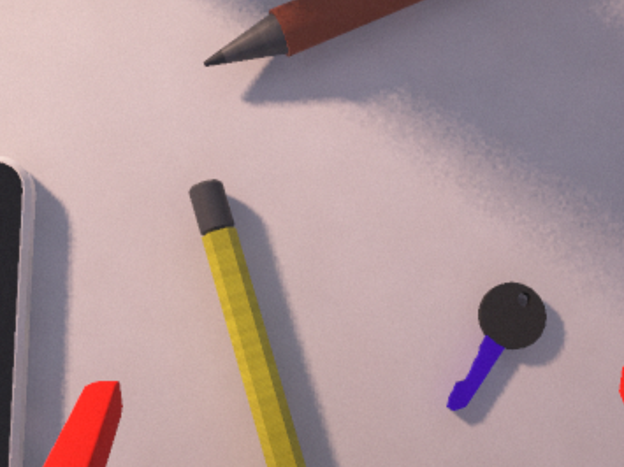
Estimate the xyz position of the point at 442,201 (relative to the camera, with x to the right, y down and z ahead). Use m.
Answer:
(0.038, -0.010, 0.250)

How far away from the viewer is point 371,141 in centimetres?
25.2

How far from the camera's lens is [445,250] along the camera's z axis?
0.248m

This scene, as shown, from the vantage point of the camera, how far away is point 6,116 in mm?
245

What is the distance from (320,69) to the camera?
254 mm

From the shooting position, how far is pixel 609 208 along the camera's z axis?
0.832ft

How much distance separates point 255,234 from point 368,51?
0.065 m

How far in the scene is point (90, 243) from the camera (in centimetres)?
24.1

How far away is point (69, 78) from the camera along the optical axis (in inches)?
9.77

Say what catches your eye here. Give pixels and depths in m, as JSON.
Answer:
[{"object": "pencil", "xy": [255, 360], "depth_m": 0.230}, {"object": "key", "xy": [500, 334], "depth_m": 0.242}]

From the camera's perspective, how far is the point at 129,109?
24.8cm

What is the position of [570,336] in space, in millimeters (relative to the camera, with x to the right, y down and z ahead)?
(74, 29, 246)
